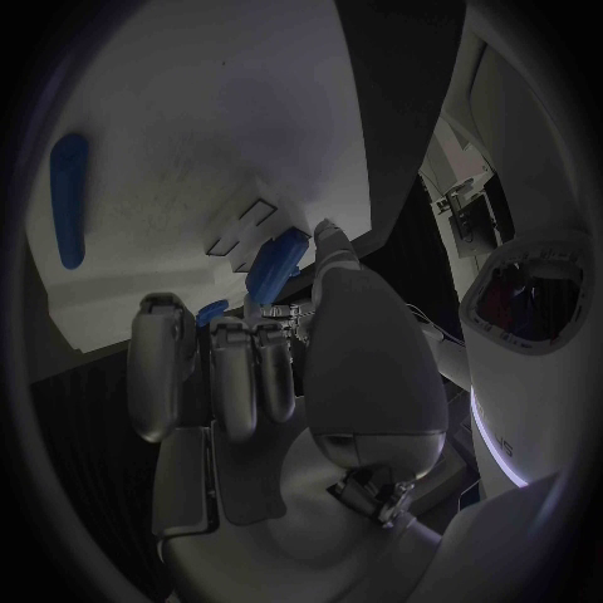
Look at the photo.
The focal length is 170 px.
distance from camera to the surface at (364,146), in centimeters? 9.2 cm
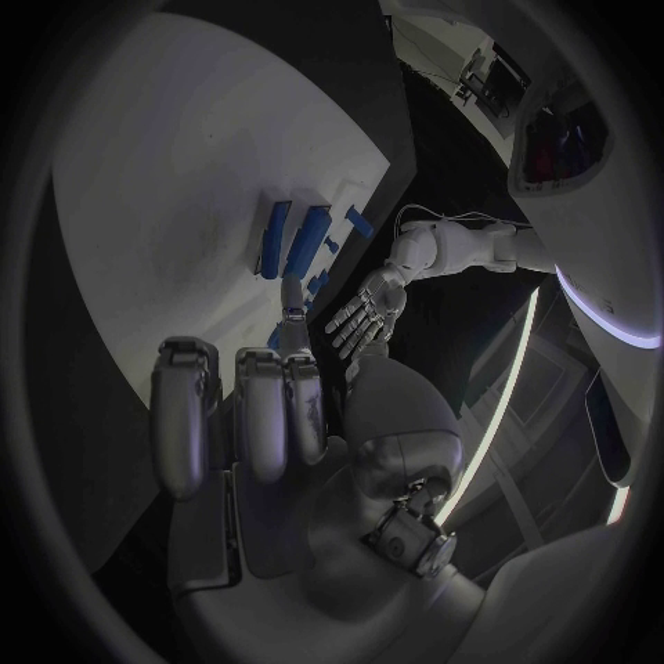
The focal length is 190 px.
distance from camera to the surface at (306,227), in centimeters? 14.9 cm
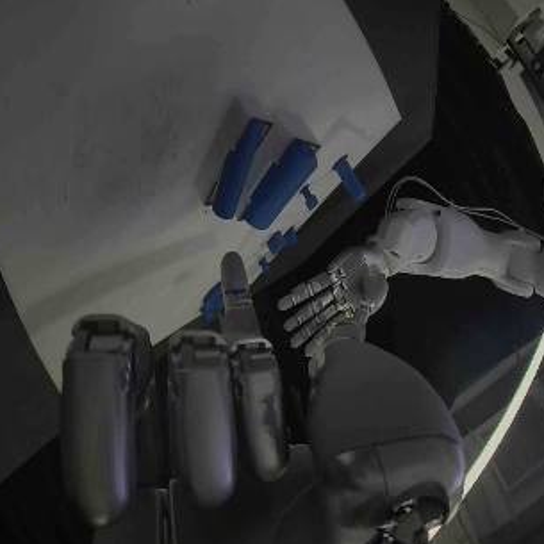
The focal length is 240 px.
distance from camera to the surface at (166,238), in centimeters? 16.9 cm
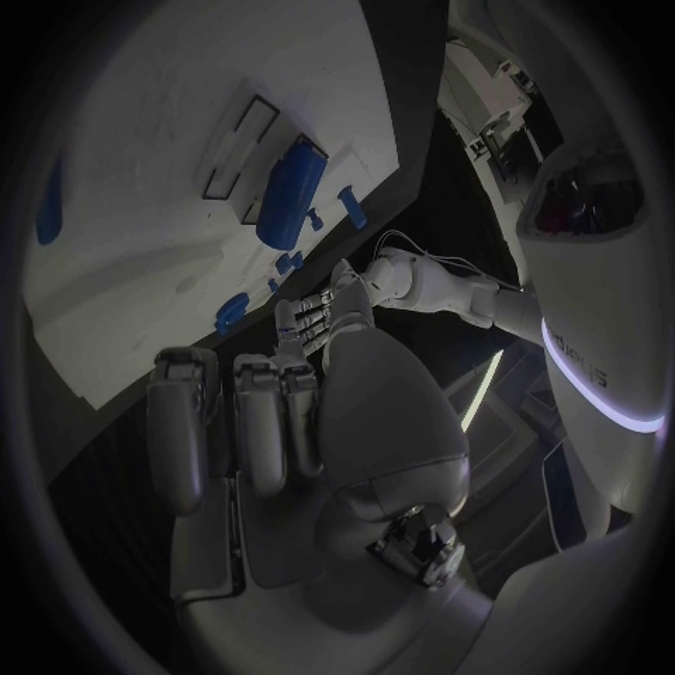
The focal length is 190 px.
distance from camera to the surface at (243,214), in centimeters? 11.8 cm
